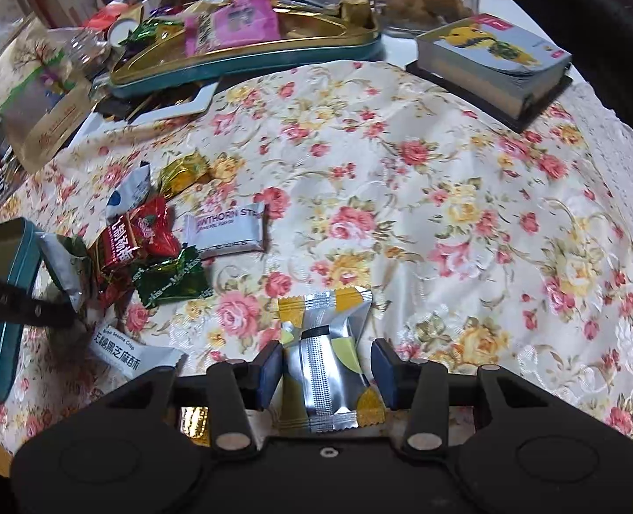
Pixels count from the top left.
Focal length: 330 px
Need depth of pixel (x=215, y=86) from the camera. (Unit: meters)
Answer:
About 0.29 meters
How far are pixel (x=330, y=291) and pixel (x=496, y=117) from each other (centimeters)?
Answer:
About 20 centimeters
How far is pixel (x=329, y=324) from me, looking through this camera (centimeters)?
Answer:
About 16 centimeters
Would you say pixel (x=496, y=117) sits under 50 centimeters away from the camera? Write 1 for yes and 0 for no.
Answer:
1
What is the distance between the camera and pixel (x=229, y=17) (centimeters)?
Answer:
About 26 centimeters
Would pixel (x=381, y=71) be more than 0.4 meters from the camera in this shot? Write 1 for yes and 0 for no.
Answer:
0
